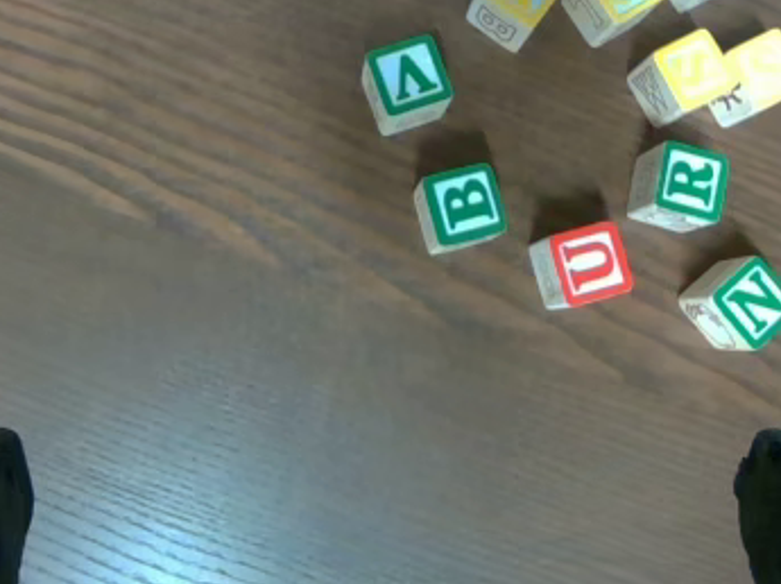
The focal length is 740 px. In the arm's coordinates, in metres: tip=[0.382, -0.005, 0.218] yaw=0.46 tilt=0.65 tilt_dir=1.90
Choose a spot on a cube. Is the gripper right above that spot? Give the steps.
Cube: pixel (739, 302)
Going straight down, the gripper lands at: (322, 389)
Gap right in the picture ≈ 0.172 m
Gap up in the picture ≈ 0.038 m
Picture right, in the arm's axes = (cos(yaw), sin(yaw)) = (cos(0.46), sin(0.46)) = (0.896, 0.444)
Picture up, in the arm's axes = (-sin(yaw), cos(yaw)) = (-0.444, 0.896)
Move = gap right · picture right + gap up · picture up = 0.172 · (0.896, 0.444) + 0.038 · (-0.444, 0.896) = (0.137, 0.110) m
Goal = tip + move = (0.382, -0.005) + (0.137, 0.110) = (0.519, 0.105) m
Length of the move = √(0.137² + 0.110²) = 0.176 m
Lined up (within 0.02 m)? 0.176 ≥ 0.02, so no
